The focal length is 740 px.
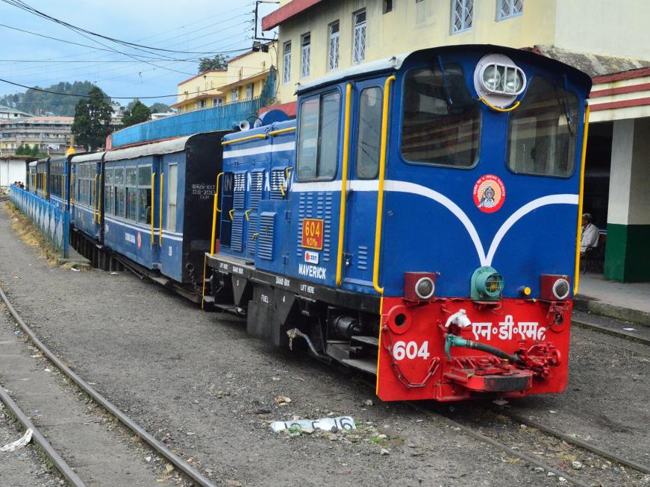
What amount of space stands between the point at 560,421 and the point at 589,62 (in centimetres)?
1004

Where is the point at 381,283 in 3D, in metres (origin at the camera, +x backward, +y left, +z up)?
(-6.34, -0.49, -0.35)

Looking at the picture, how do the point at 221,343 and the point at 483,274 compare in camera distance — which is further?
the point at 221,343

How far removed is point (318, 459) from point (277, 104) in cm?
2001

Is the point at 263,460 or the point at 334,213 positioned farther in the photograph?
the point at 334,213

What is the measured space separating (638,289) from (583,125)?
8.64 m

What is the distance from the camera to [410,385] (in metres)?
6.45

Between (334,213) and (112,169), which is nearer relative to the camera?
(334,213)

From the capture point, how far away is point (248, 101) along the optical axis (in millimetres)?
25573

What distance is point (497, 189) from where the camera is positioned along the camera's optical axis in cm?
677

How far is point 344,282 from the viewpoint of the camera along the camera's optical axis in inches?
269

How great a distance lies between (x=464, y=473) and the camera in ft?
17.9

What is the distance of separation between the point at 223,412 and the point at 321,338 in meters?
1.54

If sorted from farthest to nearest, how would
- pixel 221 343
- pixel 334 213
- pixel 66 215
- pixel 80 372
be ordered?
pixel 66 215
pixel 221 343
pixel 80 372
pixel 334 213

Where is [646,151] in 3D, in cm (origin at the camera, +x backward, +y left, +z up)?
(-1505, -654, 188)

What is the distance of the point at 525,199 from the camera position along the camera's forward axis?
6931 mm

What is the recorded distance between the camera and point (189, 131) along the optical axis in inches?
1137

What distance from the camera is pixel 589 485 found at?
5.25 meters

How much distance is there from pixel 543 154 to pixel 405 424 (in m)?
2.85

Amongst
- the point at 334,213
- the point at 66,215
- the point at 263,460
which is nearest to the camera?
the point at 263,460

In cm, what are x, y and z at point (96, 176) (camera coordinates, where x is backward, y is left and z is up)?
(-1899, 593, 174)

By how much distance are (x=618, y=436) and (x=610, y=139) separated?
1583 centimetres

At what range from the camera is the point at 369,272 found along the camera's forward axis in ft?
21.4
